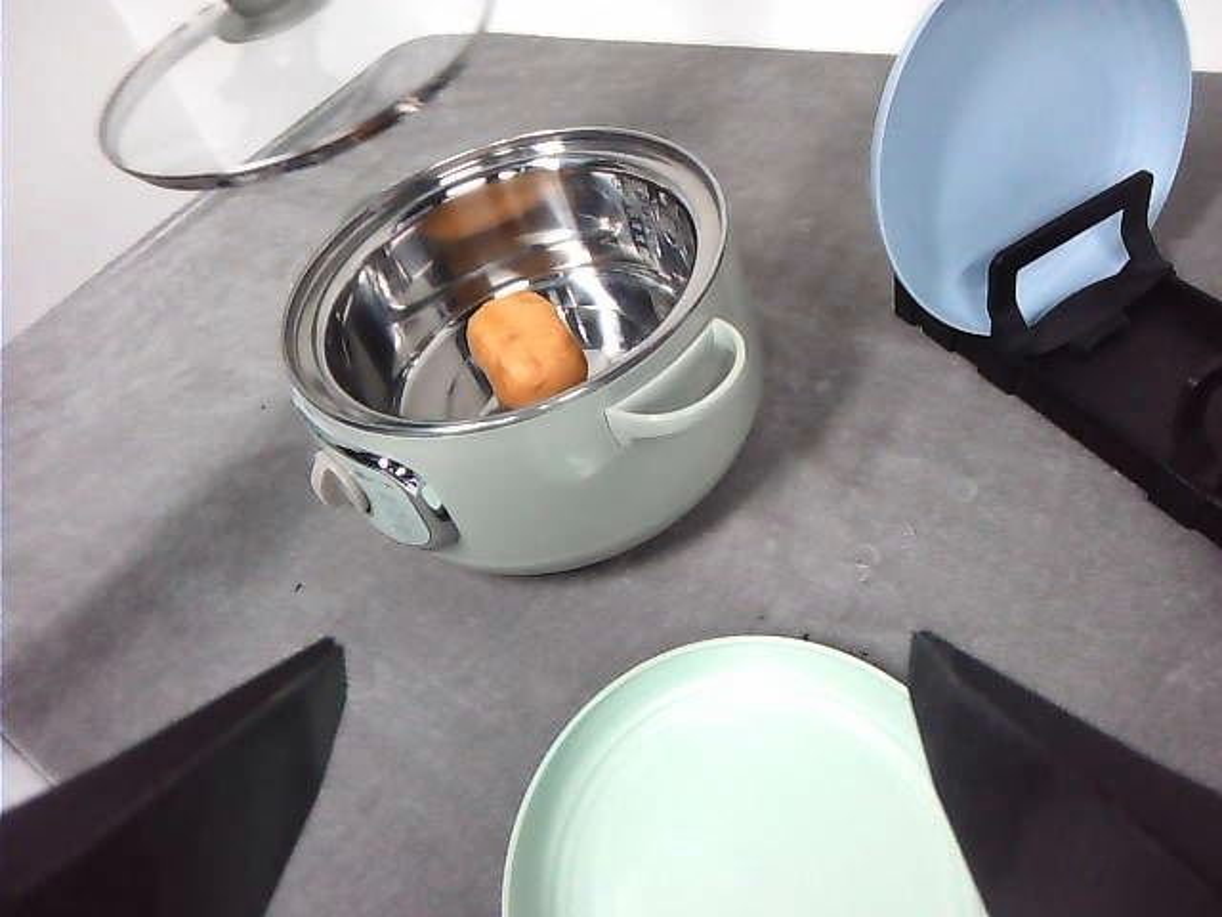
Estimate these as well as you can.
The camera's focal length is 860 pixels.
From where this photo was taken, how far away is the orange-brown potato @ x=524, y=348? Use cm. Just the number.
45.9
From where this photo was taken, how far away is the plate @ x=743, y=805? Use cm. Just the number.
36.9
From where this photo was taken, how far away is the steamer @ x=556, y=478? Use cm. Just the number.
39.7
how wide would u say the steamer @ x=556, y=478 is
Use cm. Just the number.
23.0
